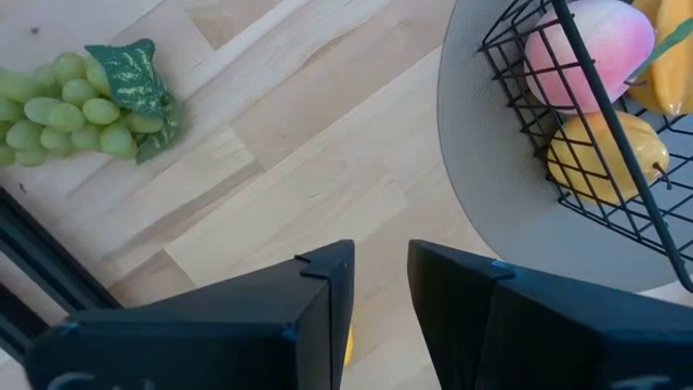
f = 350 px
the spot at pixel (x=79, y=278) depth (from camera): 27.0cm
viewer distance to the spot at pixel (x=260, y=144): 27.7cm
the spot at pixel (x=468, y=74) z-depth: 28.6cm
